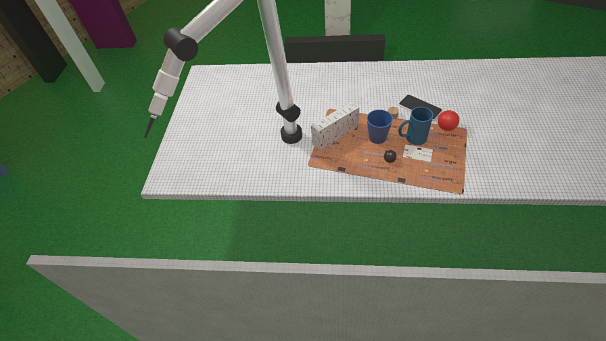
The camera depth at the cup near (380, 121) is 1257 mm.
The estimated depth of the card near (417, 153) from the camera is 1218 mm.
The depth of the spot at pixel (352, 141) is 1273 mm.
